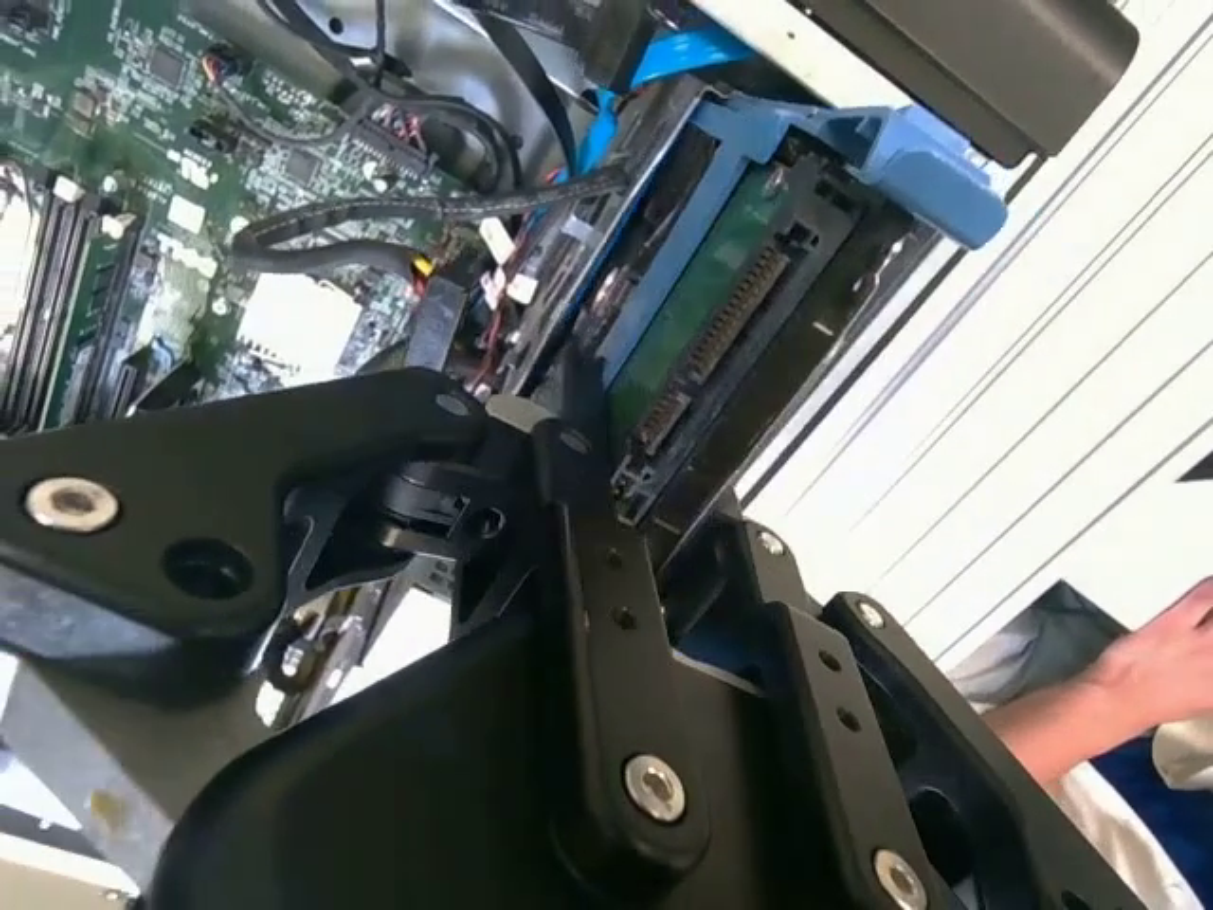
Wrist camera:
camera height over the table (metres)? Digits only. 0.339
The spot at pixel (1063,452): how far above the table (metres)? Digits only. 0.000
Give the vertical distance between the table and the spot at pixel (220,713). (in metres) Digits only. 0.295
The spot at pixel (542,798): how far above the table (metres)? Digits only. 0.298
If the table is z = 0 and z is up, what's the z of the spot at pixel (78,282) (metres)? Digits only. 0.036
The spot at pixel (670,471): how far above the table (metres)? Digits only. 0.237
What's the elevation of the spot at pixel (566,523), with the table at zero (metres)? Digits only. 0.262
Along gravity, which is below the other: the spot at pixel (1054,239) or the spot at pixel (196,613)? spot at pixel (1054,239)
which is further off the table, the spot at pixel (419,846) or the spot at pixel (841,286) spot at pixel (419,846)
